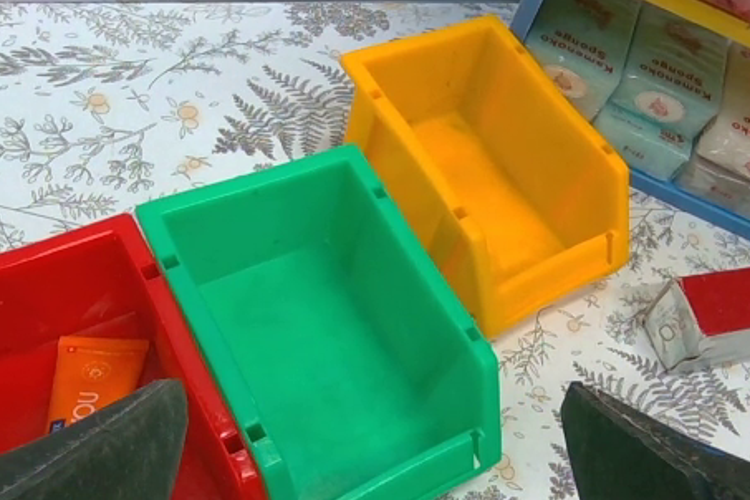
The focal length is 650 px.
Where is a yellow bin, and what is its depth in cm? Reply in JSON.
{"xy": [510, 189], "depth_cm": 45.5}
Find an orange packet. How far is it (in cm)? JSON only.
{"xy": [98, 371], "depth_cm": 33.1}
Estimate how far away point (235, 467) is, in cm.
25.9
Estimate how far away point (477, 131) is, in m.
0.469
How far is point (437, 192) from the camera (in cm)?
34.7
